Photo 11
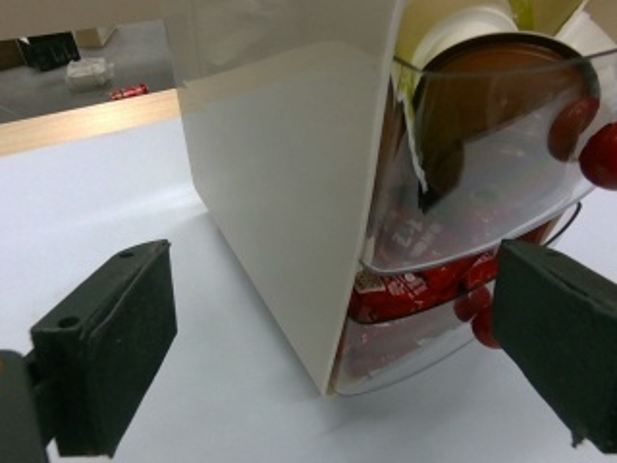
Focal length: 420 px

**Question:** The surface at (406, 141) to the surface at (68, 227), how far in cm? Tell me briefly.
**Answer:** Roughly 25.3 centimeters in a straight line.

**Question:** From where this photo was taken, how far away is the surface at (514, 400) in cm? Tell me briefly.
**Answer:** It's roughly 20.2 centimeters from the lens.

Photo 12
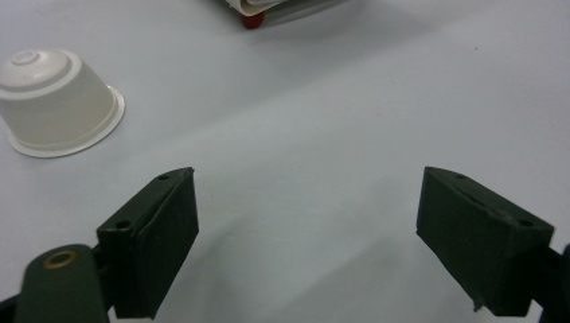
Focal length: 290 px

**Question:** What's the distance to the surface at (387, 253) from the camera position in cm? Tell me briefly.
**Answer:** Close to 11.0 centimeters.

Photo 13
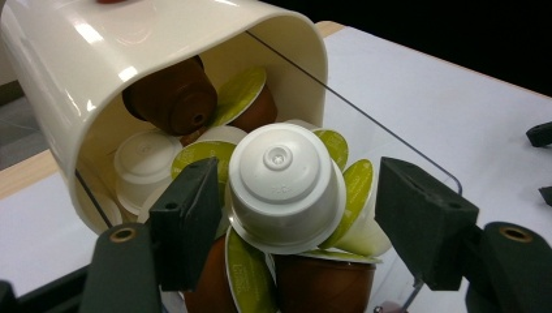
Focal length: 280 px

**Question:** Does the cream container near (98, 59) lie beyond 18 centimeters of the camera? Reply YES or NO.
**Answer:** NO

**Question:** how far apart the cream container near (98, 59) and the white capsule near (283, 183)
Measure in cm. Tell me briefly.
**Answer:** roughly 7.6 centimeters

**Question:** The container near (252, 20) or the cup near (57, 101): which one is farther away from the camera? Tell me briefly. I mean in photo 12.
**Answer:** I'd go with the container.

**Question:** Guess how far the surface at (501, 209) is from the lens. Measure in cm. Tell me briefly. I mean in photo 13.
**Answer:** The depth is 27.3 centimeters.

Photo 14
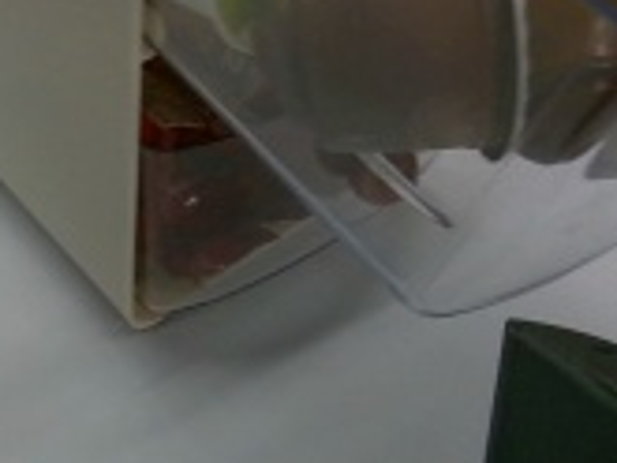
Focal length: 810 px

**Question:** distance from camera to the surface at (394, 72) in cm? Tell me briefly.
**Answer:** 12.0 centimeters.

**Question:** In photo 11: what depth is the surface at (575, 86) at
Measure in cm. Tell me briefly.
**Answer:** 8.7 centimeters.

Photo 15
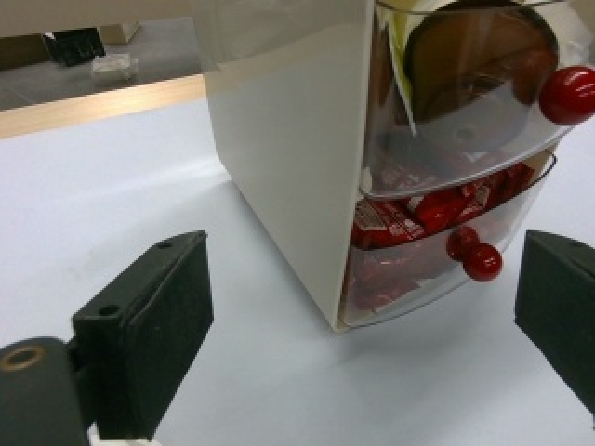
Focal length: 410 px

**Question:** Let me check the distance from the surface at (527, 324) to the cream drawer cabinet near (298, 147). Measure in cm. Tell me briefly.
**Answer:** About 10.0 centimeters.

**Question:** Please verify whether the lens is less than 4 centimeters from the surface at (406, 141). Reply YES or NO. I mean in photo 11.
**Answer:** NO

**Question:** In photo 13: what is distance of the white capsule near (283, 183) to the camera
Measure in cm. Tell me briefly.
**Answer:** Roughly 8.2 centimeters from the viewpoint.

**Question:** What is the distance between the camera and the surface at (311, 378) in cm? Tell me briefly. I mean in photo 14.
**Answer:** Maybe 23.6 centimeters.

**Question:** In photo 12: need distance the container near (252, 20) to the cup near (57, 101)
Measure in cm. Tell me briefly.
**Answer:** Straight line: 12.8 centimeters.

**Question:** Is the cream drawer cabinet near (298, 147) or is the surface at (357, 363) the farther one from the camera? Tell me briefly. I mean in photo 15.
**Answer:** The more distant is the surface at (357, 363).

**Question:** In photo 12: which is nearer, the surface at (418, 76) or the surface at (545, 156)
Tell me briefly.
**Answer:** That would be the surface at (545, 156).

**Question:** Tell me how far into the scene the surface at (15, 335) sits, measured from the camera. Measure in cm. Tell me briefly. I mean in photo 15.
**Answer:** Approximately 21.8 centimeters.

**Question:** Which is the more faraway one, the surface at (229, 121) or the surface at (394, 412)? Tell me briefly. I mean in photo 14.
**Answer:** The surface at (394, 412) sits farther back.

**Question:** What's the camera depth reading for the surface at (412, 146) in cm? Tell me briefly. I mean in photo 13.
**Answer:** Depth: 33.7 centimeters.

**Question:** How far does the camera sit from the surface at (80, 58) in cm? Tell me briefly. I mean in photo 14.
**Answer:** Close to 16.9 centimeters.

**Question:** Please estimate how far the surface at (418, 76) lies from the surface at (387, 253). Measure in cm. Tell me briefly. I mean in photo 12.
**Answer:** approx 11.8 centimeters

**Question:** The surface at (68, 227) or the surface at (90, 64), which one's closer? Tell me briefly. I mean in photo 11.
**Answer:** It's the surface at (68, 227).

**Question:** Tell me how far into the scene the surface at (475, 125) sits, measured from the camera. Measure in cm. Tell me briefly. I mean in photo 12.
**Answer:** That's 15.3 centimeters.

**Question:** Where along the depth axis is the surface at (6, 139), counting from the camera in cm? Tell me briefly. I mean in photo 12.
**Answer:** Depth: 14.1 centimeters.

